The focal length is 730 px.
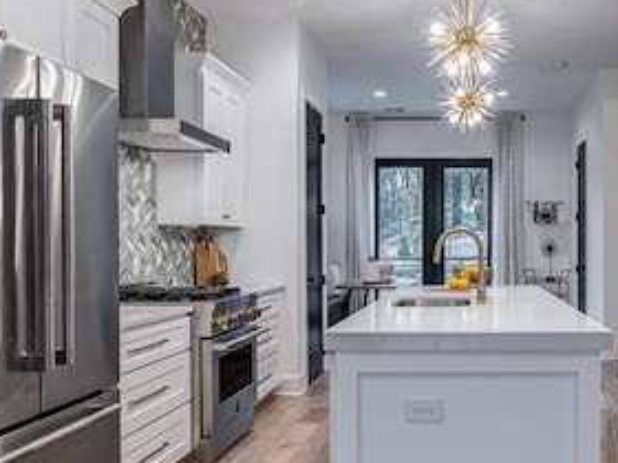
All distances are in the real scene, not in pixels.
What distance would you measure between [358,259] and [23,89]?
24.5ft

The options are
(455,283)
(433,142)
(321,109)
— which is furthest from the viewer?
(433,142)

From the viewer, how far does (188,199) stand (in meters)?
4.90

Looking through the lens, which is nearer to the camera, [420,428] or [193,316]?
[420,428]

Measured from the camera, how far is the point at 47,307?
7.44 feet

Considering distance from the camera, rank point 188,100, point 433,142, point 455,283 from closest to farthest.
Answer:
point 455,283, point 188,100, point 433,142

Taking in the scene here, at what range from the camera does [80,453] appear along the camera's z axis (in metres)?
2.56

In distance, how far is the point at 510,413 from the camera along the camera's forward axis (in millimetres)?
2301

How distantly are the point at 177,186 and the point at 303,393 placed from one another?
76.3 inches

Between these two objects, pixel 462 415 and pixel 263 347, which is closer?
pixel 462 415

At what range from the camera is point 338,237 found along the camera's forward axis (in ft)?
31.7

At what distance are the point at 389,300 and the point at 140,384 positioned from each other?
1.20m

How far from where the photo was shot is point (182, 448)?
12.8 ft

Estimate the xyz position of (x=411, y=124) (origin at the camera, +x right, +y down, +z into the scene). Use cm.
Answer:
(139, -142, 970)

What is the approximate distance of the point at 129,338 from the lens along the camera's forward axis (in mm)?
3371

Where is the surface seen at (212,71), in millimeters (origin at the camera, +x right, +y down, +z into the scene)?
(-581, -1030, 4985)

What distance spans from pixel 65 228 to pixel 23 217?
19 cm

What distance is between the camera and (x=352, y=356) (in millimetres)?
2406

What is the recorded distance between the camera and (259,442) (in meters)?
4.48

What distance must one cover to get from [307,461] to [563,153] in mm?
6539

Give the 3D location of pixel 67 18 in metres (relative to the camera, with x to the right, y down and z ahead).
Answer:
(-0.89, -0.81, 3.08)

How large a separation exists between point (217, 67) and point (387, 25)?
1.49 meters

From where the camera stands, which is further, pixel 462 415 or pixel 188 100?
pixel 188 100
